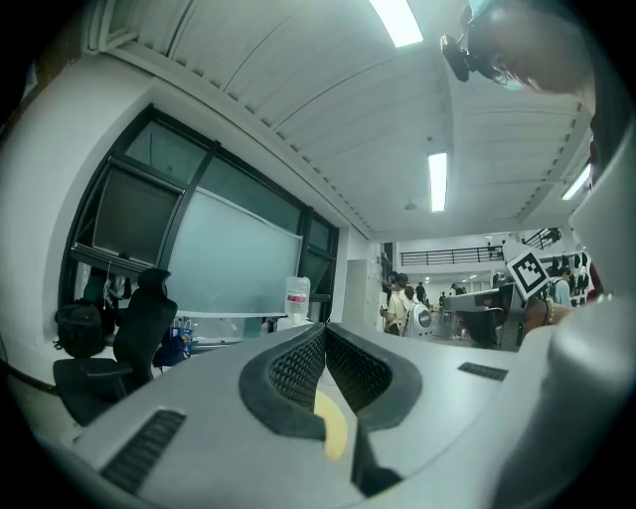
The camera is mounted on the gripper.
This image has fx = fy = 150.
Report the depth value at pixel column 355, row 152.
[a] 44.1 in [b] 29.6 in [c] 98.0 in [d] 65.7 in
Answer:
[d]
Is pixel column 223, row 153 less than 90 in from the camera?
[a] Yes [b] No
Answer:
[a]
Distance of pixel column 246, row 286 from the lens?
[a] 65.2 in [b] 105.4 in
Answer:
[a]
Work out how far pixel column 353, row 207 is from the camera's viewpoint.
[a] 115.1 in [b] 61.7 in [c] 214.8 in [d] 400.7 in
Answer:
[a]
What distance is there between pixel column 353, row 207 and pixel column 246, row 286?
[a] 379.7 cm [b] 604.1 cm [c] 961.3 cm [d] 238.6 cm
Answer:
[d]
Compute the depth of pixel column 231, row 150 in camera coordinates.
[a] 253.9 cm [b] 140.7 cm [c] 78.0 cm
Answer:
[b]
